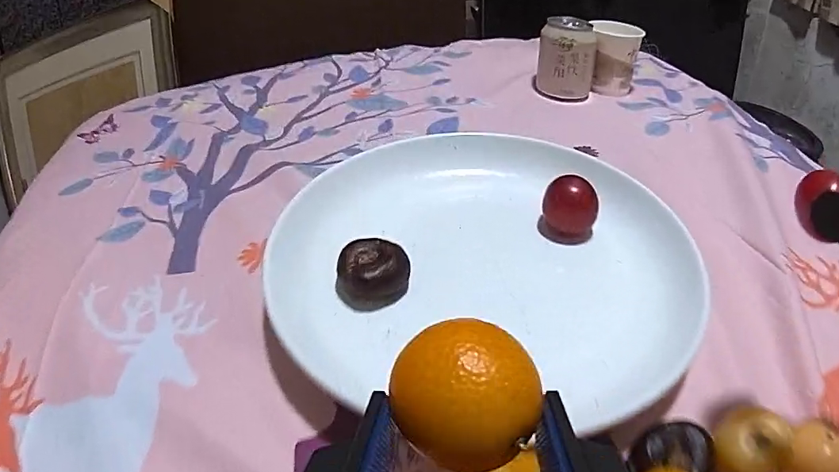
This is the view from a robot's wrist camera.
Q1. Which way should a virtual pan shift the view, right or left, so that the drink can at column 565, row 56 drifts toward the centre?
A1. Right

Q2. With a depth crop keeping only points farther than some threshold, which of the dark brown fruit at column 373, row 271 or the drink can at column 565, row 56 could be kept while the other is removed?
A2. The drink can

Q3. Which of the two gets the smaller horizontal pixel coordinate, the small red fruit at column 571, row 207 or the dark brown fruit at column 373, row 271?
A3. The dark brown fruit

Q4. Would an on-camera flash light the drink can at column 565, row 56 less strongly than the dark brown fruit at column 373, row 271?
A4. Yes

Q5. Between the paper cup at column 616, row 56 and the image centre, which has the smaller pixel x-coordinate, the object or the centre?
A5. The centre

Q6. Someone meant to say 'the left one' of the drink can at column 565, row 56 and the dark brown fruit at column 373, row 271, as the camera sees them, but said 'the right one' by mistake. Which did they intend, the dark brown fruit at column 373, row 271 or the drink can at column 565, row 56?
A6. The dark brown fruit

